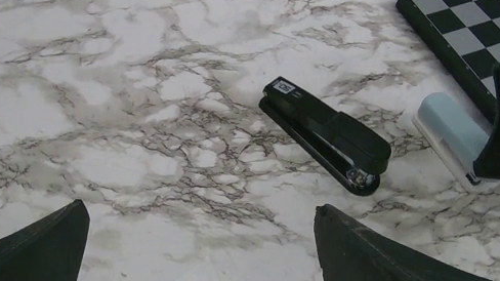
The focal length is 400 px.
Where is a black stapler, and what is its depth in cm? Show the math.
Position in the image: (347, 148)
Opposite edges: (266, 85), (378, 174)
Size in pixels = √((378 - 266)² + (174 - 85)²) = 143 px
True size ≈ 14.4 cm
Depth = focal length × true size / size in pixels = 400 × 14.4 / 143 = 40.3 cm
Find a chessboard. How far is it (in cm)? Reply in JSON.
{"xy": [474, 30], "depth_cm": 47.5}
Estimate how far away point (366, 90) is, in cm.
45.9
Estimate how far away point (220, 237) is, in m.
0.379
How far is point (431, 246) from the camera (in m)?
0.374
